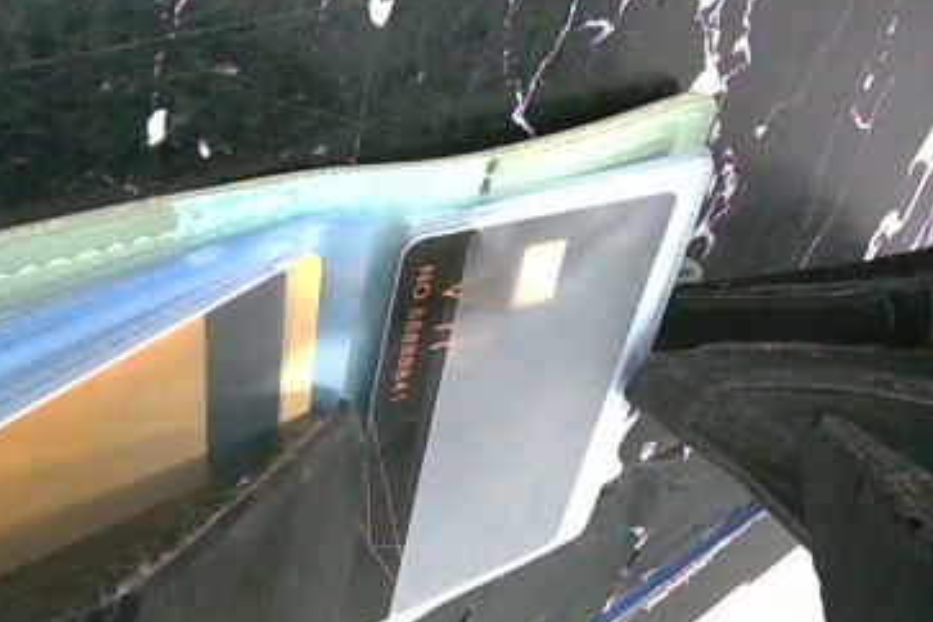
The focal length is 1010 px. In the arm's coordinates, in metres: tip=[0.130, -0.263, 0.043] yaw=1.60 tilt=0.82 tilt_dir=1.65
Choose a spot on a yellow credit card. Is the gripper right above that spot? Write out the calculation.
Yellow credit card: pixel (170, 415)
Going straight down, the gripper lands at: (481, 358)
Offset right in the image ≈ -0.044 m
Offset up in the image ≈ 0.029 m (as if seen from straight overhead; perspective puts the point's pixel below the landing spot)
Image right, in the arm's axes = (cos(yaw), sin(yaw)) = (cos(1.60), sin(1.60)) = (-0.029, 1.000)
Image up, in the arm's axes = (-sin(yaw), cos(yaw)) = (-1.000, -0.029)
Move = offset right × image right + offset up × image up = -0.044 × (-0.029, 1.000) + 0.029 × (-1.000, -0.029) = (-0.028, -0.045) m
Goal = tip + move = (0.130, -0.263) + (-0.028, -0.045) = (0.102, -0.308) m
Length of the move = √((-0.028)² + (-0.045)²) = 0.053 m
Lined up (within 0.02 m)? 0.053 ≥ 0.02, so no
